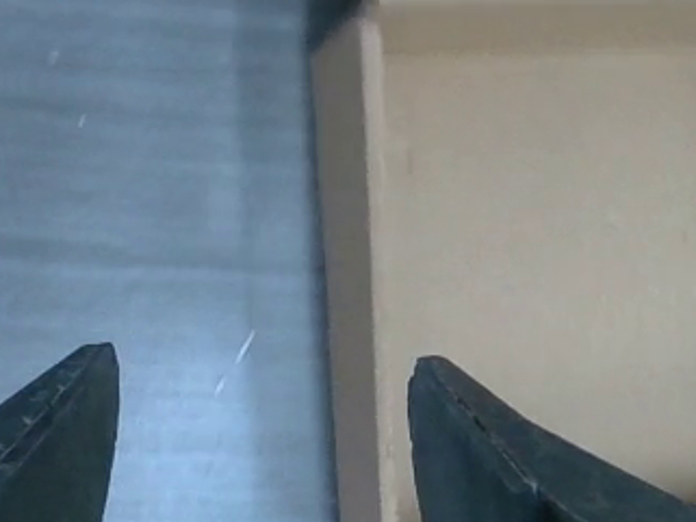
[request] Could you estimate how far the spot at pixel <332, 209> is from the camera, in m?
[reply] 0.283 m
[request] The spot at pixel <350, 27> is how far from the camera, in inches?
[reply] 10.1 in
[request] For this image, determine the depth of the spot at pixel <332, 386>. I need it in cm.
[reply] 30.4 cm
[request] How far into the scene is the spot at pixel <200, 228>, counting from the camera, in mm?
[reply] 286 mm
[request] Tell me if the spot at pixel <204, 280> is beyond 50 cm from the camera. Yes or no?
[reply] no
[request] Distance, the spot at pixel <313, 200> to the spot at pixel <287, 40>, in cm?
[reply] 5.5 cm
